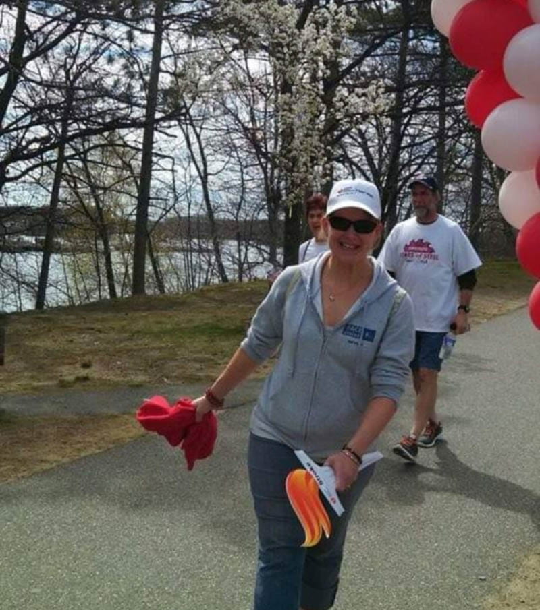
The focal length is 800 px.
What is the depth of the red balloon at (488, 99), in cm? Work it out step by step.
Endpoints: (466, 112), (506, 80)
Actual size ≈ 19.4 cm
Size in the image = √((506 − 466)² + (112 − 80)²) = 51 px
Distance = focal length × actual size ÷ size in the image = 800 × 19.4 ÷ 51 = 304.3 cm
